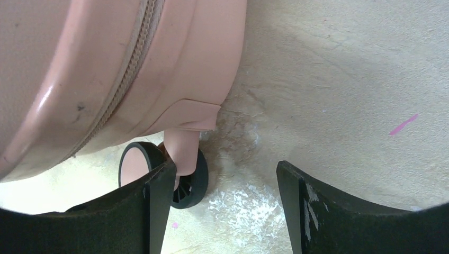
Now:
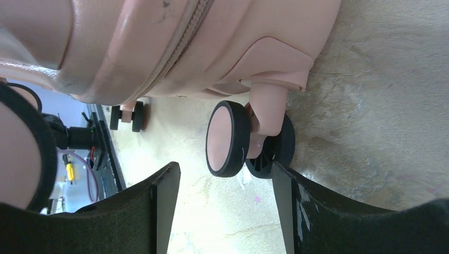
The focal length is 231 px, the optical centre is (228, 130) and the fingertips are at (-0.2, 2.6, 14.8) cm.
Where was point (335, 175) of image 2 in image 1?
[241, 200]
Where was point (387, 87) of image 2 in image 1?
[275, 127]
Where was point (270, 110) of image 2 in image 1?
[185, 154]
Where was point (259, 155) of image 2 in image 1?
[176, 188]
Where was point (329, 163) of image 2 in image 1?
[236, 190]
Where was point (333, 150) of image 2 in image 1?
[238, 178]
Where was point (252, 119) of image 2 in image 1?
[167, 159]
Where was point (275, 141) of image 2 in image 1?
[190, 176]
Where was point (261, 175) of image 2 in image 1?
[180, 206]
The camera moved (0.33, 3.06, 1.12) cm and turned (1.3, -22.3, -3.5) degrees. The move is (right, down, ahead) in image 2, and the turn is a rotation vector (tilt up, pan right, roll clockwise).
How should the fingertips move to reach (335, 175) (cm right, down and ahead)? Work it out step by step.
Match in image 1: (241, 200)
Lens distortion: small
Corrected for the turn = (241, 200) rotated by (-1.3, 22.3, 3.5) degrees = (333, 217)
Disparity in y = 217 - 175 = 42 px
Pixels from centre = 217 - 130 = 87 px
Depth = (focal length * move down - pixels from centre * move ahead) / disparity = (231 * 3.06 - 87 * 1.12) / 42 = (706.86 - 97.44) / 42 = 609.42 / 42 = 14.5 cm
Right of the camera = (x - centre x) * depth / focal length = (335 - 228) * 14.5 / 231 = 6.7 cm
Down from the camera = (y - centre y) * depth / focal length = (175 - 130) * 14.5 / 231 = 2.8 cm
Offset = (right, down, depth) - fingertips = (6.7, 2.8, 14.5) - (-0.2, 2.6, 14.8) = (6.9, 0.2, -0.3) cm
Between the fingers? no
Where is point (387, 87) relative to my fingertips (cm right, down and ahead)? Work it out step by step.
Match in image 1: (275, 127)
Lens distortion: small
Corrected for the turn = (275, 127) rotated by (-1.3, 22.3, 3.5) degrees = (383, 139)
Disparity in y = 139 - 87 = 52 px
Pixels from centre = 139 - 130 = 9 px
Depth = (focal length * move down - pixels from centre * move ahead) / disparity = (231 * 3.06 - 9 * 1.12) / 52 = (706.86 - 10.08) / 52 = 696.78 / 52 = 13.4 cm
Right of the camera ≈ 9.4 cm
Down from the camera ≈ -2.5 cm
Offset = (right, down, depth) - fingertips = (9.4, -2.5, 13.4) - (-0.2, 2.6, 14.8) = (9.6, -5.1, -1.4) cm
Between the fingers? no
